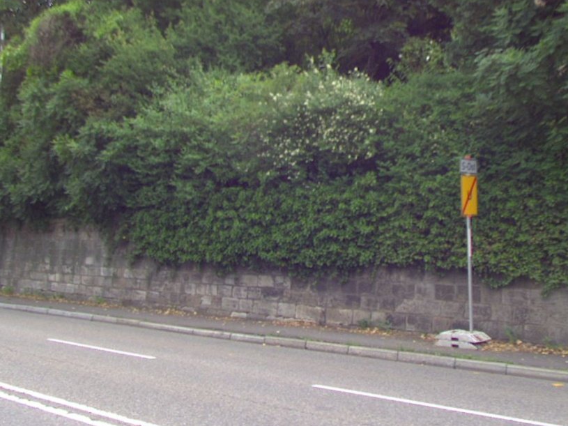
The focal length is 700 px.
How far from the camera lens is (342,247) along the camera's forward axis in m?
13.3

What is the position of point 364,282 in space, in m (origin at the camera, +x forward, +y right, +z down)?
(13.25, 1.52, 1.30)

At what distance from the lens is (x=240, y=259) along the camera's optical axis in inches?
604

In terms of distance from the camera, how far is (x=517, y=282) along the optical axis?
439 inches

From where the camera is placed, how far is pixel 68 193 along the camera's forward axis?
66.2 feet

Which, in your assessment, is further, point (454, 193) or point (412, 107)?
point (412, 107)

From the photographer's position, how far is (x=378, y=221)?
12.8 m

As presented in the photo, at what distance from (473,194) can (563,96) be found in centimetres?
194

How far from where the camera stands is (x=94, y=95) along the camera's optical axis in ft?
59.6

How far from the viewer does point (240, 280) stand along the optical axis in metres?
15.6

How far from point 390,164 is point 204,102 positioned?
5067 millimetres

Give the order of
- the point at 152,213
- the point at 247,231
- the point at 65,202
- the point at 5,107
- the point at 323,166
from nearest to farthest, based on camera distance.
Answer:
the point at 323,166
the point at 247,231
the point at 152,213
the point at 65,202
the point at 5,107

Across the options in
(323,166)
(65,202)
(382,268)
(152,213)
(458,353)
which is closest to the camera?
(458,353)

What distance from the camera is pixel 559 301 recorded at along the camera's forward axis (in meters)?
10.7

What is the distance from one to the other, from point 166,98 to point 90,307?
6498 mm

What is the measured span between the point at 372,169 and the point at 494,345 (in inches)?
161

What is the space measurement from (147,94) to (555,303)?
11044 mm

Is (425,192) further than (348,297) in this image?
No

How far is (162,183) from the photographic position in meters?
16.7

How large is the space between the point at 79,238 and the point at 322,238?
10.1m

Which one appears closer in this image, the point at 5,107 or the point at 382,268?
the point at 382,268

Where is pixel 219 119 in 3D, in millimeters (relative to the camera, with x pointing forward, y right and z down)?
(16572, -1544, -2155)

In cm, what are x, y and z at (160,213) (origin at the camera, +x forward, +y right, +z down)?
(1738, -309, 1)
